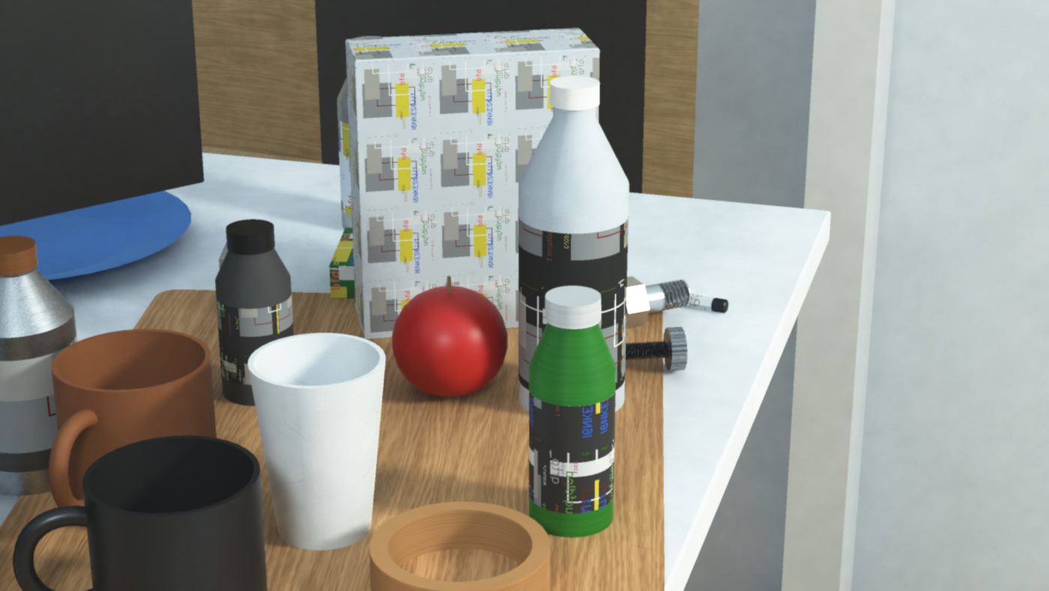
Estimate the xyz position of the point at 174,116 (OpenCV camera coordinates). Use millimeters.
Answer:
(-237, -121, 1257)

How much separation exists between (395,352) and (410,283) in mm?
101

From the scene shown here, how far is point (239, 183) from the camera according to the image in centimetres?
160.7

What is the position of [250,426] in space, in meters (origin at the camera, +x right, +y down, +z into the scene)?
(-0.171, 0.081, 1.156)

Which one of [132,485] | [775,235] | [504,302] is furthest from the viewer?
[775,235]

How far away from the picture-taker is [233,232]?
1.155 m

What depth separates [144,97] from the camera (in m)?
1.239

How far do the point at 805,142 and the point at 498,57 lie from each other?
3.575ft

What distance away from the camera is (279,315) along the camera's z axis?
1168 mm

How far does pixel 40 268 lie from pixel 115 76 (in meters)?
0.241

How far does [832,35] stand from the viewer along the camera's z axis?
6.667 ft

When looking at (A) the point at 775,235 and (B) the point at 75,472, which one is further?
(A) the point at 775,235

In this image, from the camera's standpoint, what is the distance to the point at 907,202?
2.246 m

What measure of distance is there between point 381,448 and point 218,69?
11.160 feet

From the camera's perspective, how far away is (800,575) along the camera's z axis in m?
2.283

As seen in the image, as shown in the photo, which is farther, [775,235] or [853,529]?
[853,529]

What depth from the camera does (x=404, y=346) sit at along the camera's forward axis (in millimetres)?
1169

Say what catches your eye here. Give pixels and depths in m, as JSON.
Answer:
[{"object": "bottle", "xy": [572, 418], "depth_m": 0.998}]
